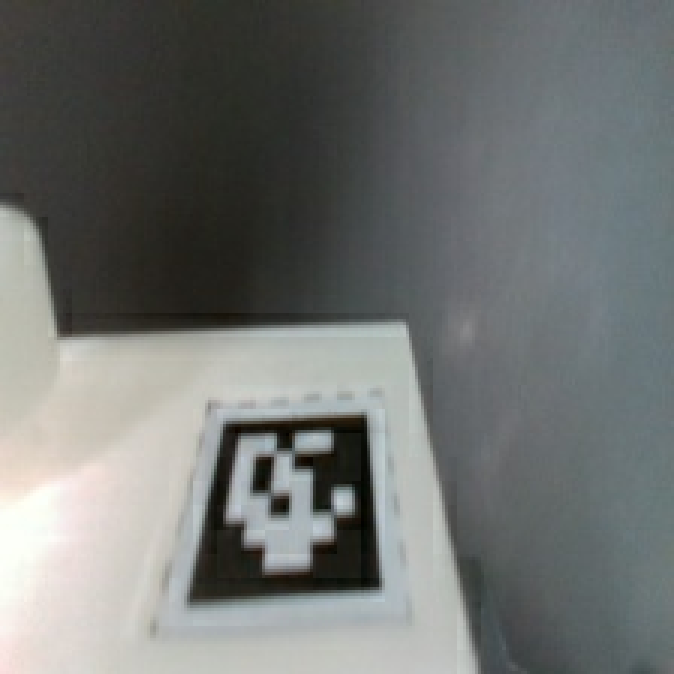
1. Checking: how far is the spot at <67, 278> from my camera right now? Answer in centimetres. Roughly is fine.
Around 12 cm
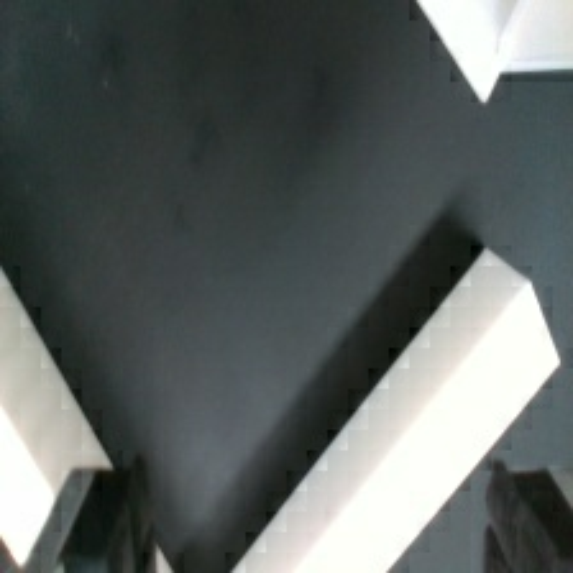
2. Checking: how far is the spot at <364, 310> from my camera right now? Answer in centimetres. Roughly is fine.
Around 16 cm
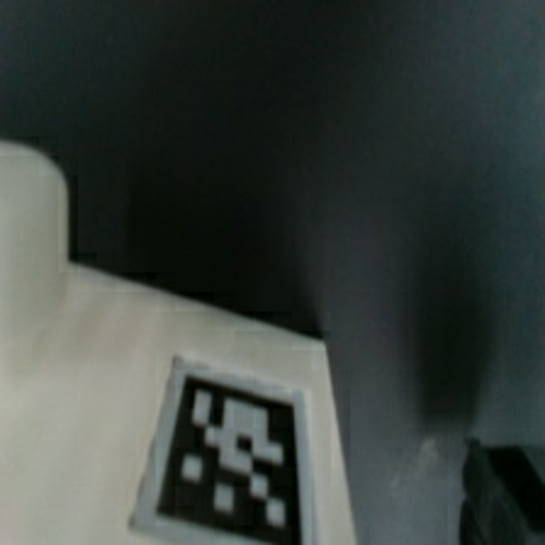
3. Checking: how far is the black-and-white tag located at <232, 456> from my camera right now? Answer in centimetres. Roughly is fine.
Around 6 cm
